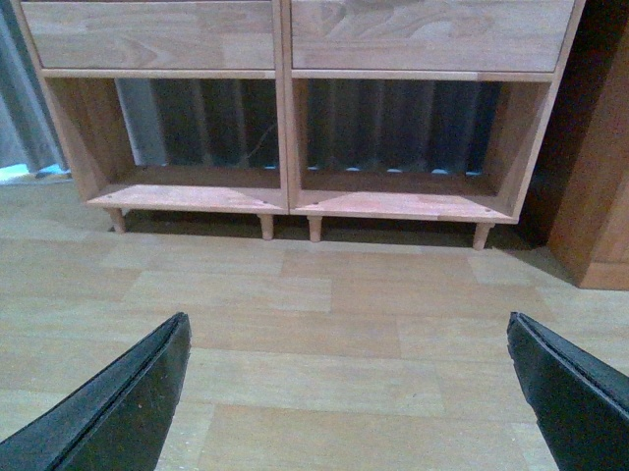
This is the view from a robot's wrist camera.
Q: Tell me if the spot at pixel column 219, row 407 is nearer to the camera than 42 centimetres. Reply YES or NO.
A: NO
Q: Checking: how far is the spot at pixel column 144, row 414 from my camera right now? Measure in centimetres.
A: About 7.9 centimetres from the camera.
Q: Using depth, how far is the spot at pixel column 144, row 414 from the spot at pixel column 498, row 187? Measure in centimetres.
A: ~114.1 centimetres
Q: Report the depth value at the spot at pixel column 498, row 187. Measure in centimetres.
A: Estimated at 106.9 centimetres.
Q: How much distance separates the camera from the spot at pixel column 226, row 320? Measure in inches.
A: 33.0 inches.
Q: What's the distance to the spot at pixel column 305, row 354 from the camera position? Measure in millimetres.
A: The spot at pixel column 305, row 354 sits about 768 millimetres away.
